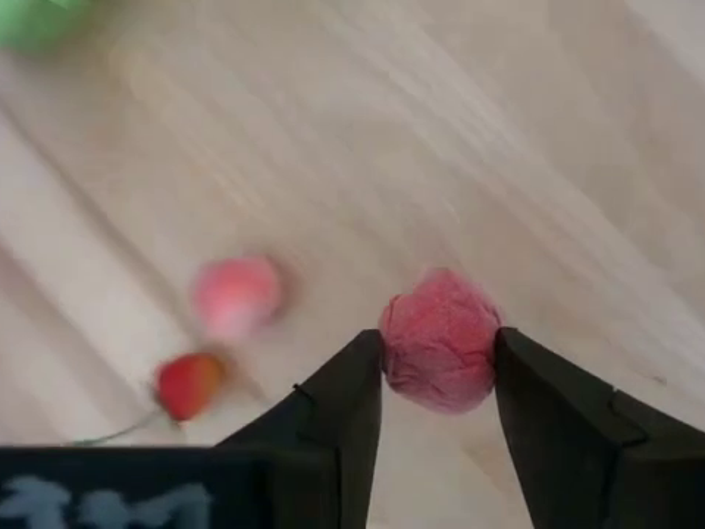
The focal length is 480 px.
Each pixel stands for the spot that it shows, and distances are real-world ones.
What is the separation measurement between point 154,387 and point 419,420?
115 millimetres

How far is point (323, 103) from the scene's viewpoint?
172 mm

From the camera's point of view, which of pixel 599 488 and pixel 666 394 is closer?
pixel 599 488

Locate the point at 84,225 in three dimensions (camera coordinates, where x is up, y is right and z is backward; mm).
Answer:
(16, -113, -210)

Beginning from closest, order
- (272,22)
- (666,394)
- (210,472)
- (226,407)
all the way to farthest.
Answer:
1. (210,472)
2. (666,394)
3. (272,22)
4. (226,407)

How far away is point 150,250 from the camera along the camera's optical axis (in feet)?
0.663

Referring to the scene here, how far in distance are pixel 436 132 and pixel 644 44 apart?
0.225 feet

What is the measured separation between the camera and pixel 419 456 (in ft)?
0.590

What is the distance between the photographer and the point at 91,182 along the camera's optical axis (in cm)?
20.6

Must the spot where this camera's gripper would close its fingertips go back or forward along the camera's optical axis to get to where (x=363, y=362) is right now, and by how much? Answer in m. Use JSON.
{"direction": "back", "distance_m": 0.022}

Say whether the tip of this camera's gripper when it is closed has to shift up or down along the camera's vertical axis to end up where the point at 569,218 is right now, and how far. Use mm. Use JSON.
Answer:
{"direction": "up", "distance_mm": 35}

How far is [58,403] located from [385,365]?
0.643 ft

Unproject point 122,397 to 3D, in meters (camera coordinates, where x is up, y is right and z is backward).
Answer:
(-0.059, -0.101, -0.217)

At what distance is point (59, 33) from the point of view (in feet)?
0.632

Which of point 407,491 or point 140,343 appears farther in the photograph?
point 140,343

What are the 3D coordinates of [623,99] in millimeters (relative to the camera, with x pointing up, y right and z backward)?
(52, 85, -143)

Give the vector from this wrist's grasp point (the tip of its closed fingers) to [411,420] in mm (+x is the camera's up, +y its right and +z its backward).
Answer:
(-40, 3, -71)

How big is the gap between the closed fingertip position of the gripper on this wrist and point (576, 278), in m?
0.074

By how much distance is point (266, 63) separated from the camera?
0.176 m

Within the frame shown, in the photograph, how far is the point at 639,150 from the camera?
143mm

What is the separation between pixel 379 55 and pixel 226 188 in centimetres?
7.6

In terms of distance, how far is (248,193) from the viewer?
185 mm

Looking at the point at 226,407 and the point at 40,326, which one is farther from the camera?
the point at 40,326

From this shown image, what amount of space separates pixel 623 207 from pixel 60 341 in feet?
0.777

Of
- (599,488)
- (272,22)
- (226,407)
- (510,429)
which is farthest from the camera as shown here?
(226,407)

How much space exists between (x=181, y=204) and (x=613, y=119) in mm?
160

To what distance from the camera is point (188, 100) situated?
0.187m
